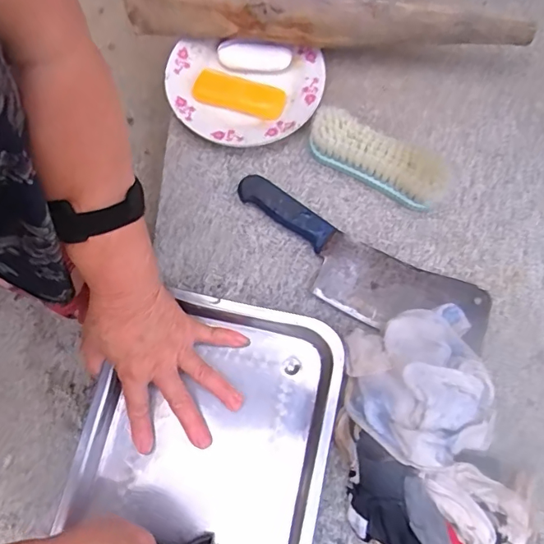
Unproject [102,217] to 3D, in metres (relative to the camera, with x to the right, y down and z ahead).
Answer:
(-0.128, -0.041, 0.361)

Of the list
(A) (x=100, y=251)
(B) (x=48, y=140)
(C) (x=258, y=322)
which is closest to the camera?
(B) (x=48, y=140)

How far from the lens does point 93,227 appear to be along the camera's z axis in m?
0.362

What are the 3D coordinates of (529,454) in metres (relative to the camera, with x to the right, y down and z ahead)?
(0.238, 0.169, 0.442)

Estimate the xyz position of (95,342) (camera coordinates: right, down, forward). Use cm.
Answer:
(-15.6, 6.2, 42.4)

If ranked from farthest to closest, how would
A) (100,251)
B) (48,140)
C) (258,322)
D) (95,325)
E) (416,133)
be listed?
(416,133)
(258,322)
(95,325)
(100,251)
(48,140)

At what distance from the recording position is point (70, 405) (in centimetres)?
53.0

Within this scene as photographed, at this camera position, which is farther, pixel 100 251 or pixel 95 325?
pixel 95 325

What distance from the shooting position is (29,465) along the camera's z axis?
1.715 feet

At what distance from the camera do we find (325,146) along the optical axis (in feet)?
1.633

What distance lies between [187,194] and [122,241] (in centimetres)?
14.9

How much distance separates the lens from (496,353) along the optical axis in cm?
47.0

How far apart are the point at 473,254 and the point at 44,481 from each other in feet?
1.692

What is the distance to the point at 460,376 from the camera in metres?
0.400

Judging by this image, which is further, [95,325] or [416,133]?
[416,133]

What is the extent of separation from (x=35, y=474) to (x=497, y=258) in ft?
1.778

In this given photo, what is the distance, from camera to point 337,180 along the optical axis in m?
0.517

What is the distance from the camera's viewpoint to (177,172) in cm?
51.9

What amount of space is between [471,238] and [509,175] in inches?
3.18

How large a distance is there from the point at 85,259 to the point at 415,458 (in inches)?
11.99

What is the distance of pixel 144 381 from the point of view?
1.406 ft

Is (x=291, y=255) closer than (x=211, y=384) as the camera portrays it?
No

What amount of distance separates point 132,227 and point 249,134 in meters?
0.195
